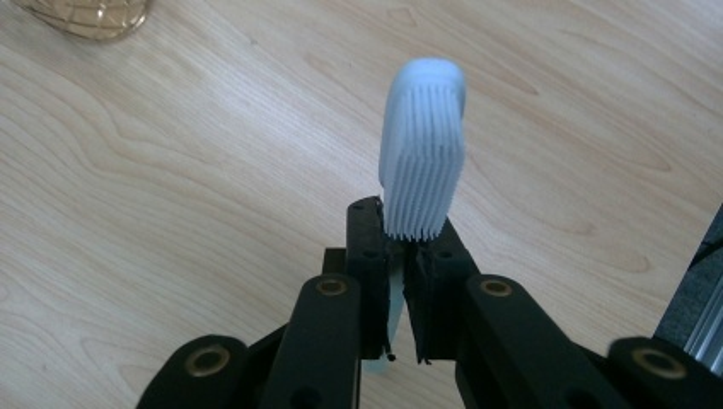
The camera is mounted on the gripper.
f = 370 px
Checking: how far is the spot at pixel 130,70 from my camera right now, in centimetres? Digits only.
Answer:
24.0
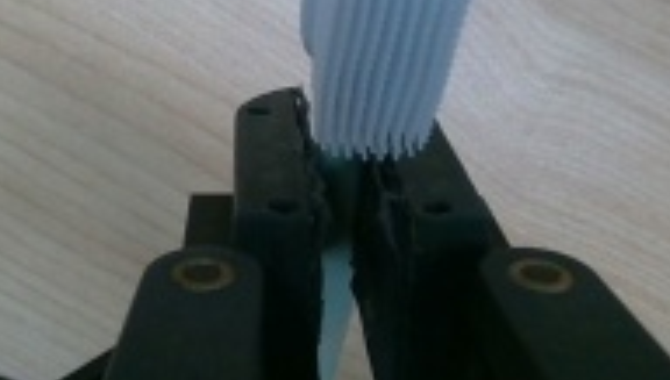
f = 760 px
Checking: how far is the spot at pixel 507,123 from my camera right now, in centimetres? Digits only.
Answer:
21.0
